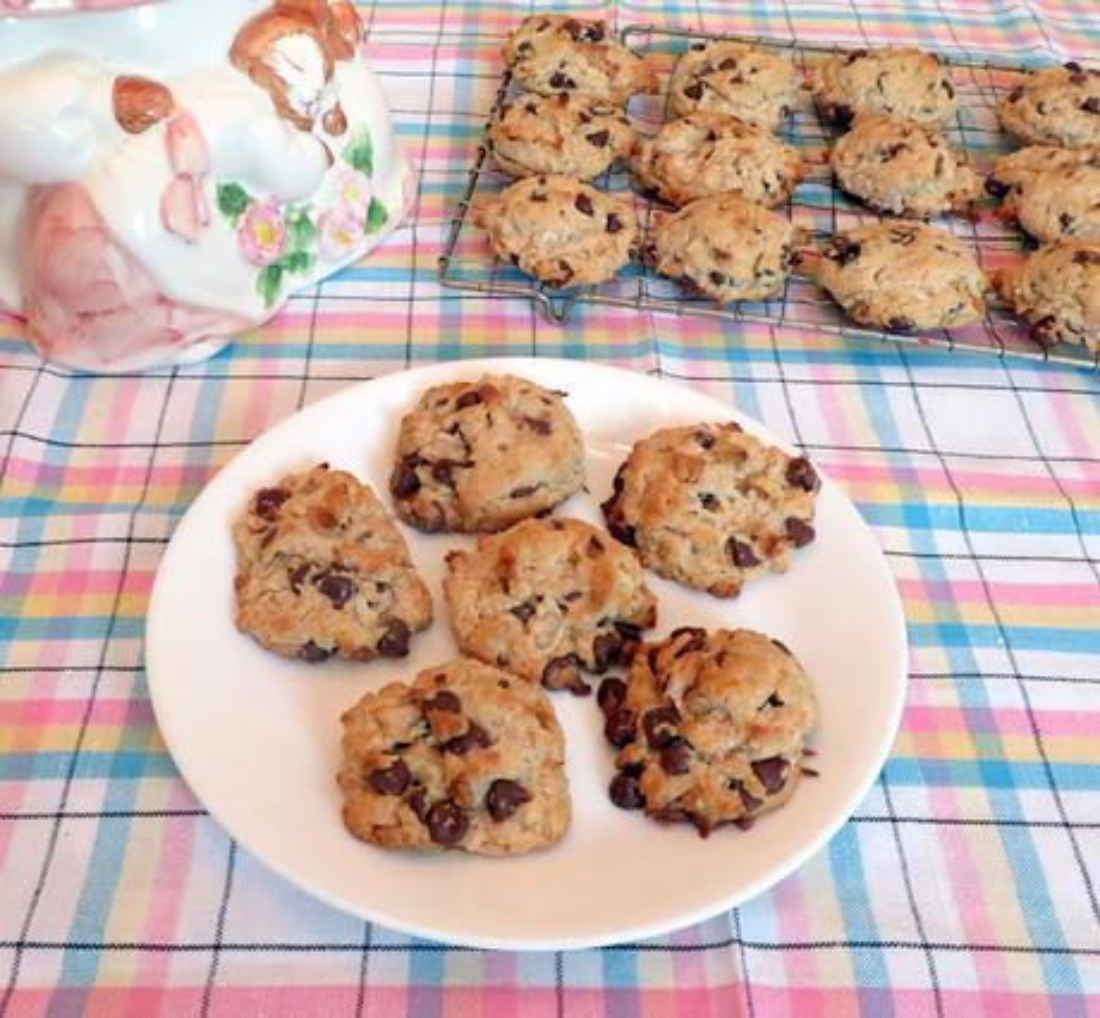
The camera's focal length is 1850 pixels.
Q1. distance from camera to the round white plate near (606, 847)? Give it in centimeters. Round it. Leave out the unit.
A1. 52

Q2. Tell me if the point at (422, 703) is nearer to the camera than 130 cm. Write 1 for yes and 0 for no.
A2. 1

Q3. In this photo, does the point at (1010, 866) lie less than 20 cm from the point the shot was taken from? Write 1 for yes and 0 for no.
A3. 0

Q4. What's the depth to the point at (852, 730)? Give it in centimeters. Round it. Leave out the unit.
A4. 54

